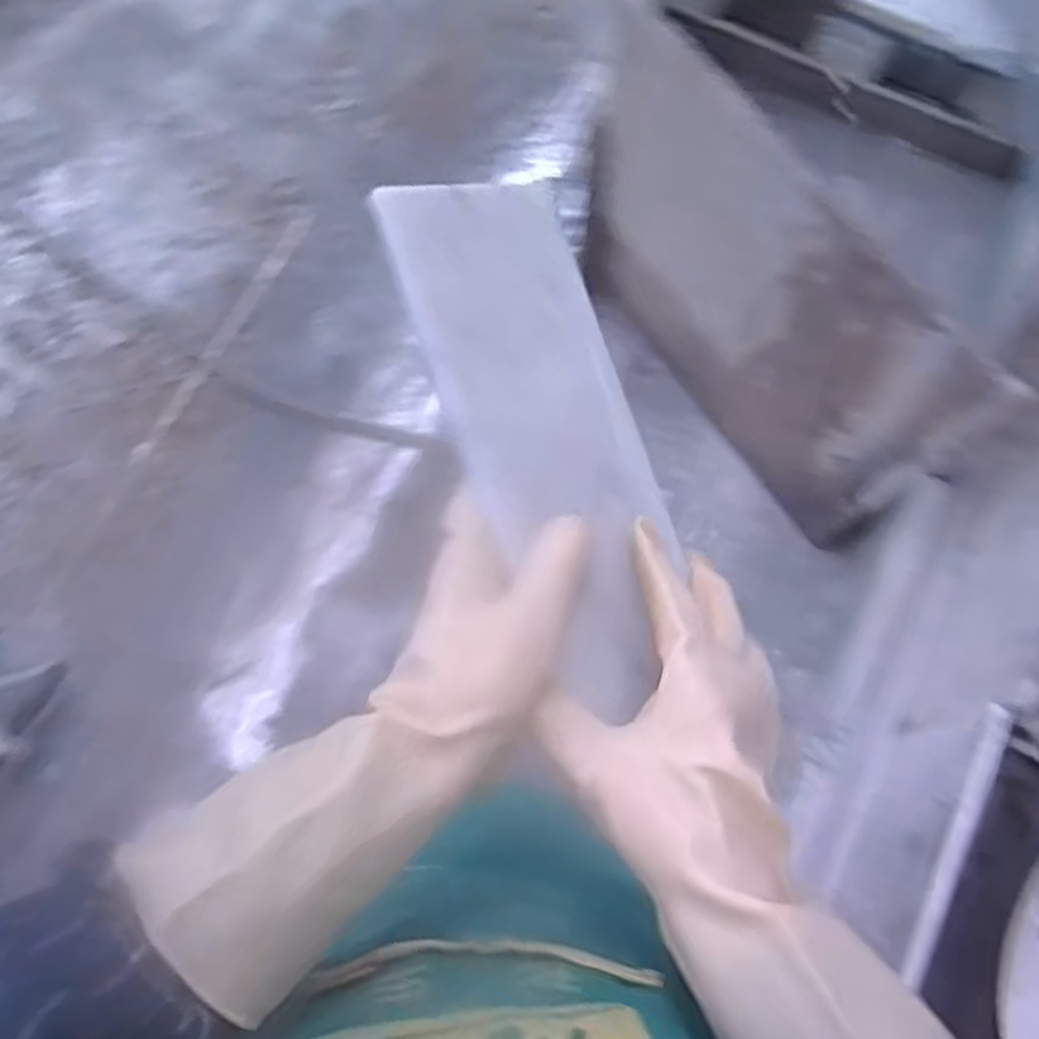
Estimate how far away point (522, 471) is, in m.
0.415
